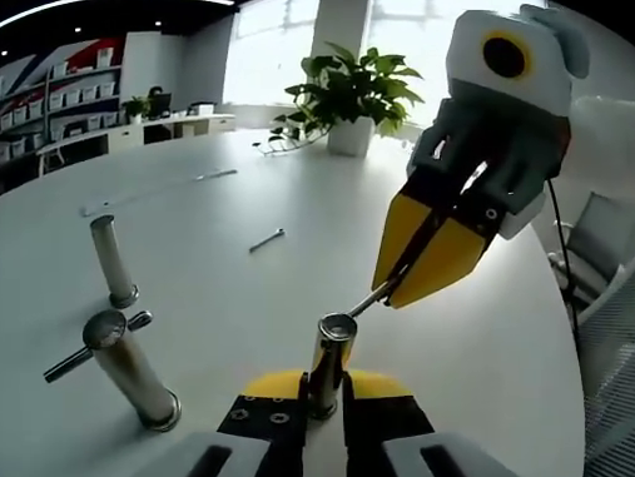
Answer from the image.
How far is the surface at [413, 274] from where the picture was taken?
0.107 m.
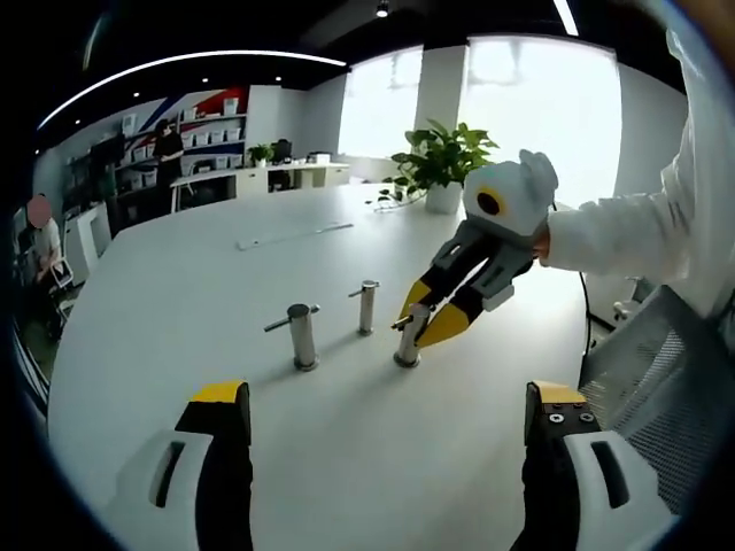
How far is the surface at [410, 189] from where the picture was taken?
0.778 m.
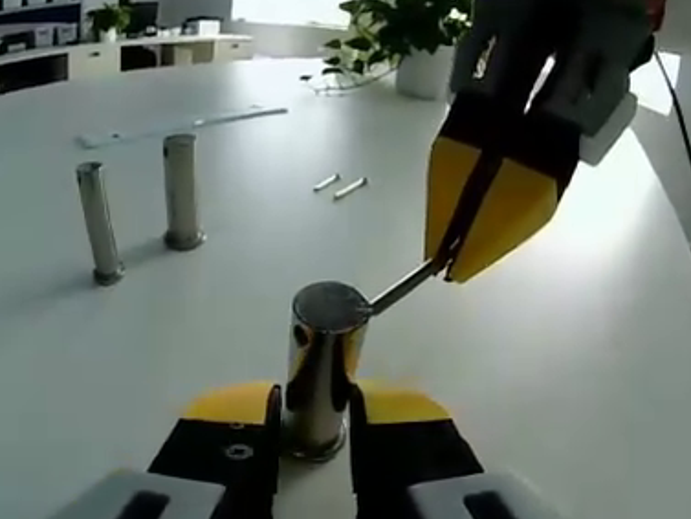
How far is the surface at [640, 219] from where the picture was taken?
0.380 m.
